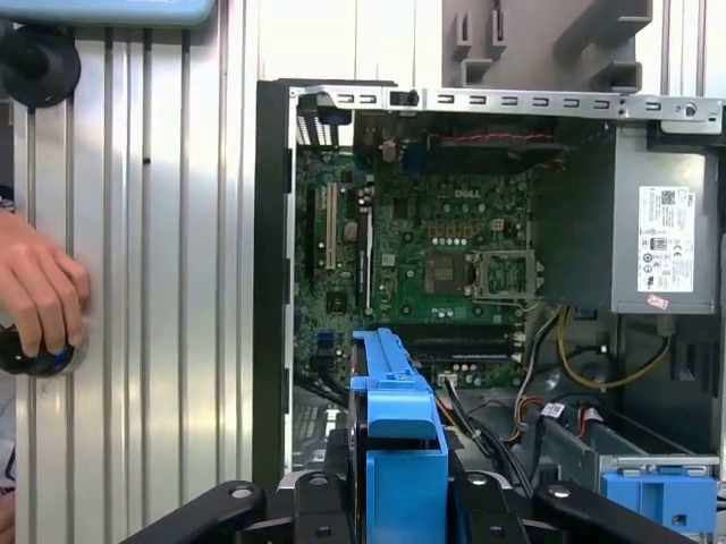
How far apart, point to point, are the black knob at pixel (39, 360) and point (396, 481)? Answer: About 44.7 centimetres.
Tell me how far into the scene the black knob at pixel (39, 360) sits, measured from the camera. Answer: Close to 42.9 centimetres.
In this image, is point (345, 177) over 100 centimetres away from the camera? Answer: nope
Could you check which is nearer to the camera, point (651, 435) or point (659, 456)? Answer: That would be point (659, 456).
Tell which is farther away: point (351, 226) or point (396, 481). Answer: It would be point (351, 226).
Quick one: depth of point (269, 277)? Answer: Its depth is about 30.5 centimetres.
What distance separates point (420, 137) from the camera? Answer: 39.2 centimetres from the camera.
Report the point-to-point distance between point (351, 226) and point (269, 277). Answer: The distance is about 16.8 centimetres.
